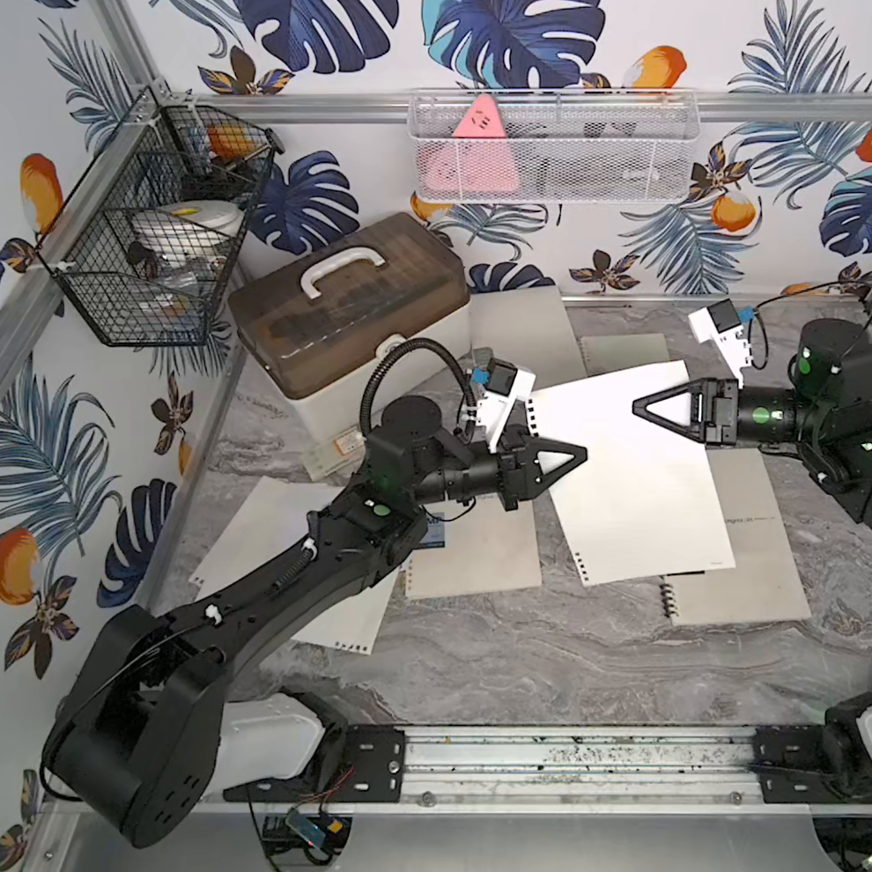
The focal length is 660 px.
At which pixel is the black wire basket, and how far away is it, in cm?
(143, 251), 84.3 cm
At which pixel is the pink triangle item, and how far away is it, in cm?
(478, 147), 93.4 cm
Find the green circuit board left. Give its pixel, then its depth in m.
(304, 829), 0.727 m
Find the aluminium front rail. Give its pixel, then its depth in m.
(449, 772), 0.767 m
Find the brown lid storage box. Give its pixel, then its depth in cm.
(314, 319), 98.4 cm
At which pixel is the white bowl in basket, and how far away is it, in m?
(196, 236), 0.817 m
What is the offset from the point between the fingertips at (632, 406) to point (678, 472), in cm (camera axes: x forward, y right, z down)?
-0.6, 4.7, 6.8
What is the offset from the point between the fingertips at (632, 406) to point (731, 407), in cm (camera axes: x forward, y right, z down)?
-6.7, 8.3, -0.2
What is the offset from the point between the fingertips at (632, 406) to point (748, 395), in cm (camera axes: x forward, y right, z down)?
-4.2, 10.7, -1.2
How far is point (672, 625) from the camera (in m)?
0.863
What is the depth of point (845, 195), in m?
1.086
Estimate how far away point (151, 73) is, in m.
0.909
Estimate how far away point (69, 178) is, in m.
0.767
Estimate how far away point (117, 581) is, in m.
0.883
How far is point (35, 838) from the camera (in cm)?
72.3
